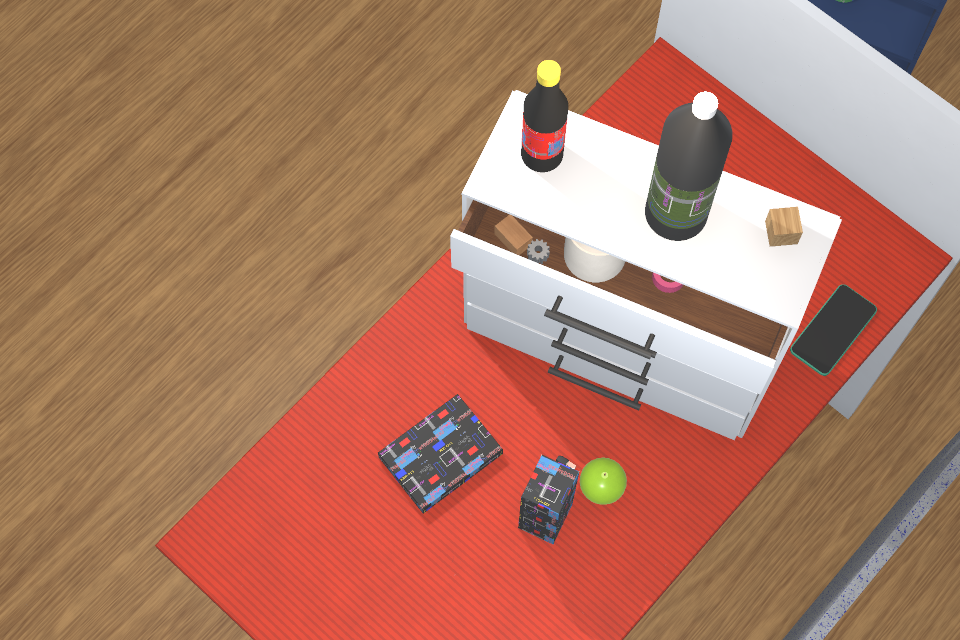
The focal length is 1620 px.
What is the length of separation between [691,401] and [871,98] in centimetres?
56.6

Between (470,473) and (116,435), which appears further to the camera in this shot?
(116,435)

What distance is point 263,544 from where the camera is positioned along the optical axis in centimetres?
258.4

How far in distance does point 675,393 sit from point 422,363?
0.43 metres

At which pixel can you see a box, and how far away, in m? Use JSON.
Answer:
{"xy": [547, 499], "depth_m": 2.415}

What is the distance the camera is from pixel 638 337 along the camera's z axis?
2.28m

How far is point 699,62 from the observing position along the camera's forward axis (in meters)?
2.90

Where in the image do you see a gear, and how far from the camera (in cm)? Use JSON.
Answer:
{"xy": [540, 248], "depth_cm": 234.9}

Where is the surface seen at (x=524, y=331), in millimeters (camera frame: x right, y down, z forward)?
(72, 19, 2606)

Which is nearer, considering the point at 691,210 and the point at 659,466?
the point at 691,210

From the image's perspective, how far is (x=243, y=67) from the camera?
12.820 feet

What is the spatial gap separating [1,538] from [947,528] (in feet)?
6.70

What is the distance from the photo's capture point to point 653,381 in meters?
2.56

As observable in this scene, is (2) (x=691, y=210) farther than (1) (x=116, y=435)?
No

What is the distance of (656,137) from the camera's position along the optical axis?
9.360 feet

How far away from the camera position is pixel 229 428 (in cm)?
357.4

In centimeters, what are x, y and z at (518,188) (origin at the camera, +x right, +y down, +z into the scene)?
(5.4, -18.4, 226.4)

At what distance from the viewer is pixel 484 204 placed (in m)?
2.35

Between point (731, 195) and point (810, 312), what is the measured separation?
1.770 feet
